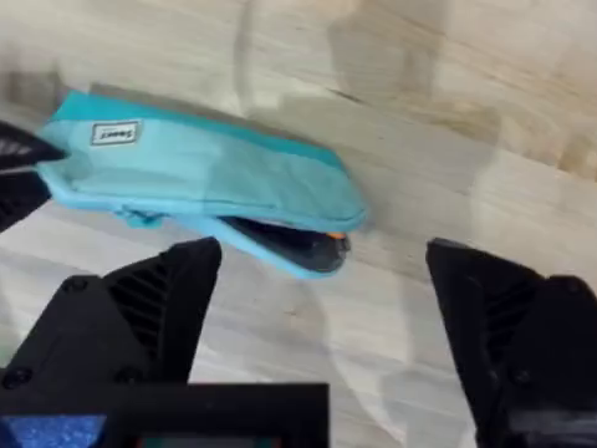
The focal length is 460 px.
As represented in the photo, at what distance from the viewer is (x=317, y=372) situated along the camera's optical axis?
0.466 metres

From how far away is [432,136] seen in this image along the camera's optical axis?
13.80 inches

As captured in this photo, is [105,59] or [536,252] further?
[536,252]

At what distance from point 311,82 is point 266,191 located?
103 millimetres

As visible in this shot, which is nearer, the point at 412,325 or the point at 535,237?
the point at 535,237

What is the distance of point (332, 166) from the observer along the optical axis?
13.39 inches

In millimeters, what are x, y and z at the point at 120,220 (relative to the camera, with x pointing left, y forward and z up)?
(155, 404, 3)

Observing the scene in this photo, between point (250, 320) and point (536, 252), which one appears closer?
point (536, 252)

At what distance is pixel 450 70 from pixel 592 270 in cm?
22.4

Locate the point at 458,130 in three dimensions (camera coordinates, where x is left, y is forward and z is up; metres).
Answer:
(-0.124, 0.347, 0.073)

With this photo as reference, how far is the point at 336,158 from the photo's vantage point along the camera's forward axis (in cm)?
35.2

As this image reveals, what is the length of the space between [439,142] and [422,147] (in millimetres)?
14

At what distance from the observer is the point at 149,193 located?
278mm

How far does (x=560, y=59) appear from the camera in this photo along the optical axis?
319 millimetres

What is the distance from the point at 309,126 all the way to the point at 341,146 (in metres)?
0.030

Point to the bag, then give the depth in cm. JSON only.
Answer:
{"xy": [204, 168], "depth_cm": 28.9}

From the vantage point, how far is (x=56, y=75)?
352 mm

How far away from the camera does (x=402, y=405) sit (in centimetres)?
47.9
